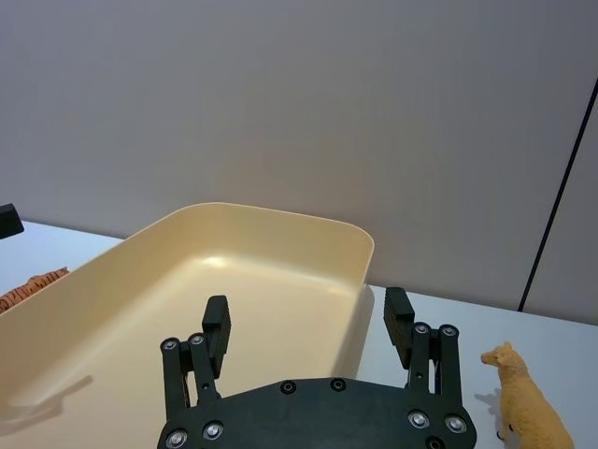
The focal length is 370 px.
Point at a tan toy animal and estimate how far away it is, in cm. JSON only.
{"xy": [523, 412], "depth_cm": 24.2}
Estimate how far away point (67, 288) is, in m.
0.33
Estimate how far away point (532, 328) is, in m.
0.39
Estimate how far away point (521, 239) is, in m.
0.39
